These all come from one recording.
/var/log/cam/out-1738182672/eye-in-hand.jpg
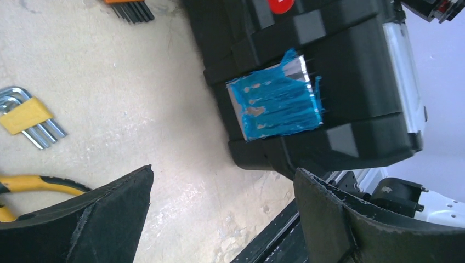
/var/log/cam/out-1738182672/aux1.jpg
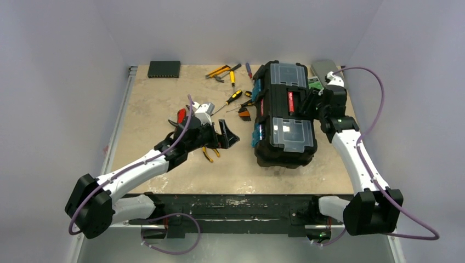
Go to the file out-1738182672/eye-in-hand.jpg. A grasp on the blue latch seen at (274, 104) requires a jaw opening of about 3.6in.
